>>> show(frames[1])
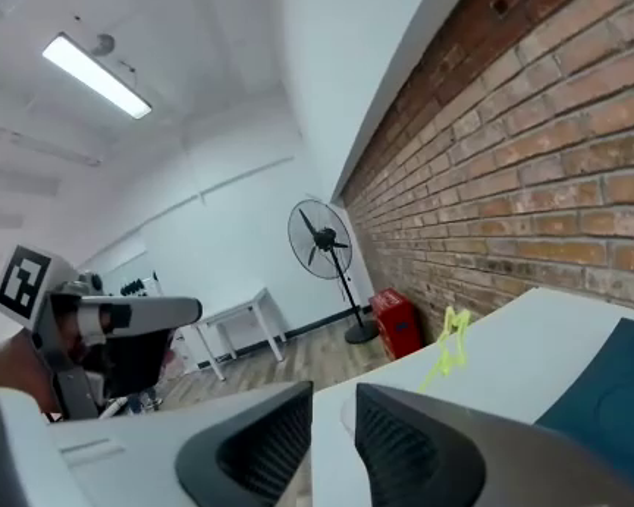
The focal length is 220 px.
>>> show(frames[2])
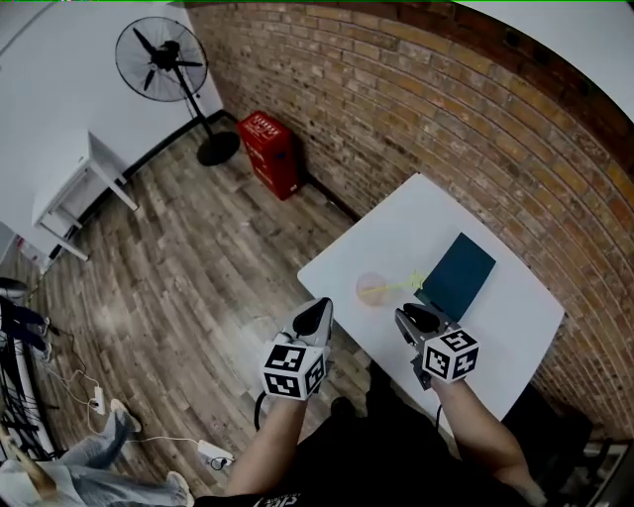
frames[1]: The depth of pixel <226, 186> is two hundred sixty-two centimetres.
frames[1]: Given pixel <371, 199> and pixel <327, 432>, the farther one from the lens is pixel <371, 199>.
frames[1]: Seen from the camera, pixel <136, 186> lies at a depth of two hundred sixty centimetres.
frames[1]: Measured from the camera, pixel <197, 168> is two hundred sixty centimetres away.
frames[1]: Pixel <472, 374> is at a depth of twenty-seven centimetres.
